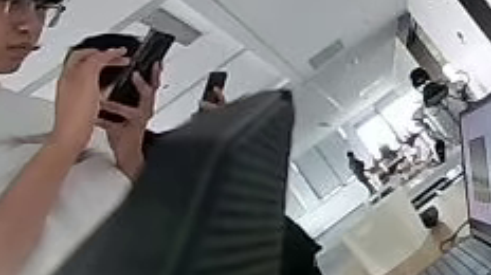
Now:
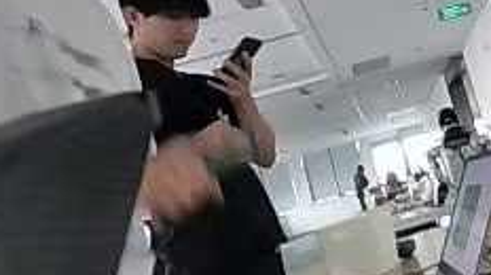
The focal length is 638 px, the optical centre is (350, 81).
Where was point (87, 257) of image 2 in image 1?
on the gripper
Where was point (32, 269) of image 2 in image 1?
on the gripper
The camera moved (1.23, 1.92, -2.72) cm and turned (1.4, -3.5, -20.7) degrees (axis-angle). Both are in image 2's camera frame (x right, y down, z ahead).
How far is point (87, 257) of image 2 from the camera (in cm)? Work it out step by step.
Match in image 1: it moves with the camera, so can't triangulate
Depth ≈ 7.5 cm
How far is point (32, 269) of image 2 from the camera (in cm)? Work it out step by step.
Match in image 1: it moves with the camera, so can't triangulate
Depth ≈ 6.6 cm
